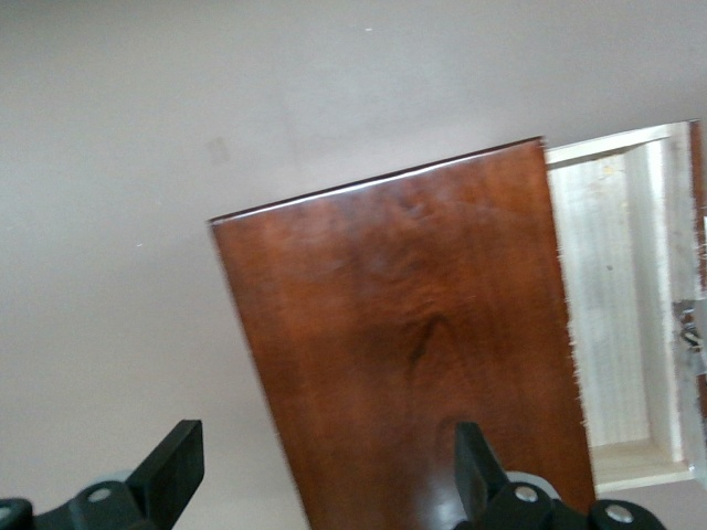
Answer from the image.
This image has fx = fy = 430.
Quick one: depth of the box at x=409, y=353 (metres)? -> about 0.341 m
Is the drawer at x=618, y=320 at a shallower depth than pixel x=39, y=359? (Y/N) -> Y
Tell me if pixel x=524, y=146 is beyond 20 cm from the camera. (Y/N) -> Y
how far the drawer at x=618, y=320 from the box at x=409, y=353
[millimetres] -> about 218 mm
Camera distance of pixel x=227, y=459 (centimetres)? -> about 63.1 cm
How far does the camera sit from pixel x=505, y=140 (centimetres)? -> about 49.3 cm
